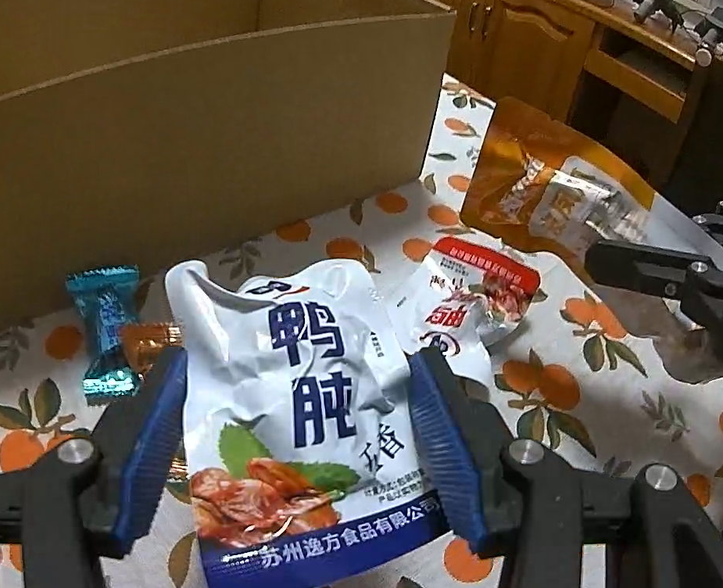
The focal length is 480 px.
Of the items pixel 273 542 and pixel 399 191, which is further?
pixel 399 191

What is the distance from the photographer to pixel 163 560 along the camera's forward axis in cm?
15.1

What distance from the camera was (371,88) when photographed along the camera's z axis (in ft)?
0.77

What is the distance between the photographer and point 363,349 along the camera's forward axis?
11.8 cm

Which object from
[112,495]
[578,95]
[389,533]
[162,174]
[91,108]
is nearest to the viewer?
[112,495]

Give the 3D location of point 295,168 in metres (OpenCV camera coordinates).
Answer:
(-0.035, -0.066, 0.246)

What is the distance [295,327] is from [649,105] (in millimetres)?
1297

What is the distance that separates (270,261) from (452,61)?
5.008 ft

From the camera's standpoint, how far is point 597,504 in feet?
0.24

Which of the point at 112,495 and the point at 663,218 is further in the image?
the point at 663,218

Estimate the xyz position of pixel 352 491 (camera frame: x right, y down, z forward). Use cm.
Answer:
(-0.1, 4.4, 10.0)

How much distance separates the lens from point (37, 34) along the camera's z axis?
0.27 m

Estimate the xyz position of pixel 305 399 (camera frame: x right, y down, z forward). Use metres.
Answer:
(-0.012, 0.024, 0.104)

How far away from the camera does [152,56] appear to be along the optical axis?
0.500 ft

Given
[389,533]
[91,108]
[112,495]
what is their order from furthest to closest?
[91,108]
[389,533]
[112,495]

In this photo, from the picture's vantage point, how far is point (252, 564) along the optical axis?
3.25 inches

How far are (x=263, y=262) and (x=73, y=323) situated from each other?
107 mm

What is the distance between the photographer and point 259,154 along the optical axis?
0.22 meters

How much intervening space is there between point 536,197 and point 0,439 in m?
0.26

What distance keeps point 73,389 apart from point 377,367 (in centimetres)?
15.4

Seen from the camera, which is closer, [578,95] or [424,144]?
[424,144]

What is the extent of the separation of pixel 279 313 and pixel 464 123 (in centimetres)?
33.5

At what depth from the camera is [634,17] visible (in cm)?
106.1
